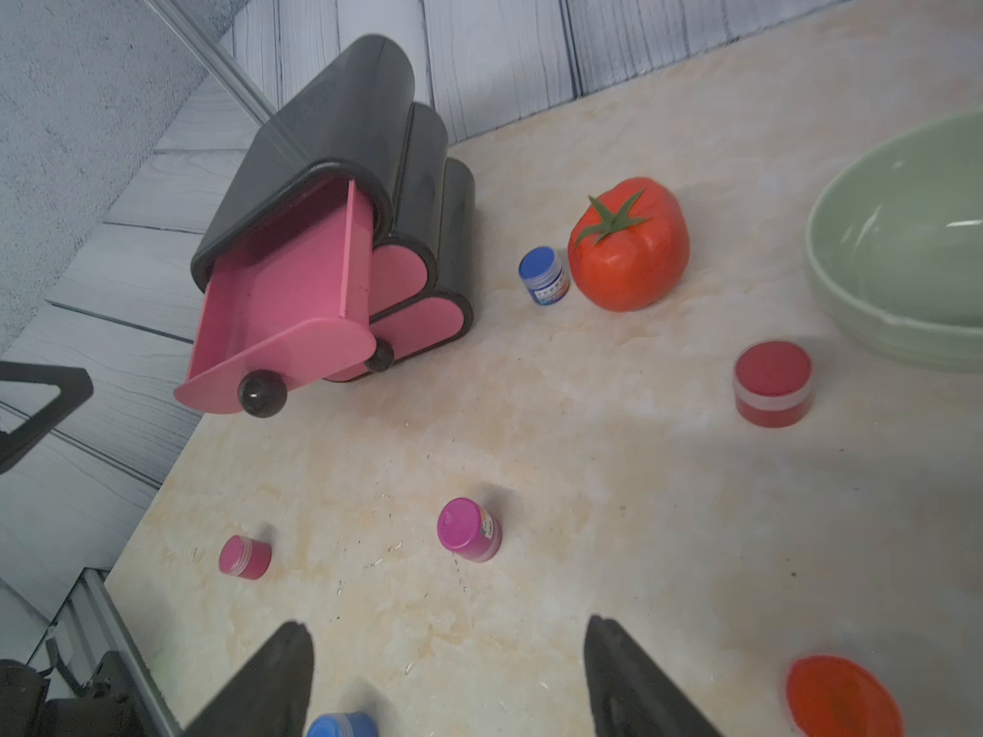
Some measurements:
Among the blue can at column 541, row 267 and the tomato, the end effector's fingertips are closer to the tomato.
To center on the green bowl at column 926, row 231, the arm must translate right.
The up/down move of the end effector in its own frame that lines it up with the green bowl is sixty-three millimetres up.
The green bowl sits two hundred four millimetres from the camera.
